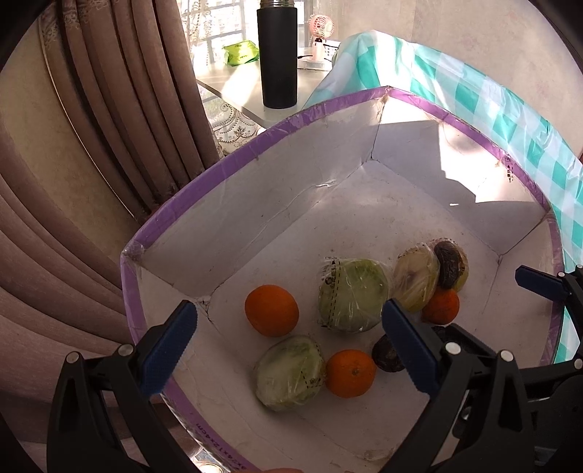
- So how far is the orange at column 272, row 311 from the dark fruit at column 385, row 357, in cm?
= 10.1
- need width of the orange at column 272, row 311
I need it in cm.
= 4.4
